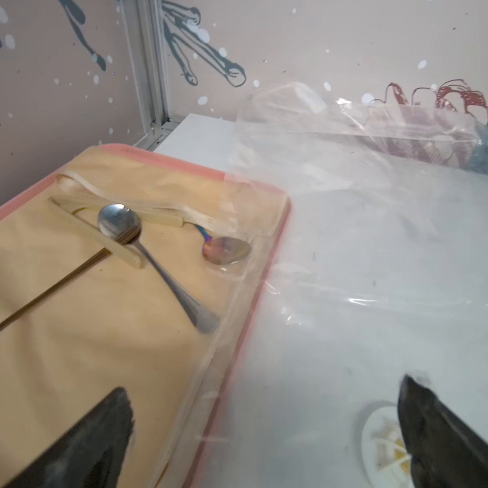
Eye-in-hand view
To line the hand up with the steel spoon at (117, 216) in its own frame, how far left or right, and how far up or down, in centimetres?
Left 14.7 centimetres and down 2.3 centimetres
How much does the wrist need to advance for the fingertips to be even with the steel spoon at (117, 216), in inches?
Around 7.8 inches
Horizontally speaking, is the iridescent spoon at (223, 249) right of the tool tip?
No
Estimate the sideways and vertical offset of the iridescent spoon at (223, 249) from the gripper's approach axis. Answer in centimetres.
Left 4.1 centimetres and down 4.9 centimetres
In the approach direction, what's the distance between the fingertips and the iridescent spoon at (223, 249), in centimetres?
Around 18.1 centimetres
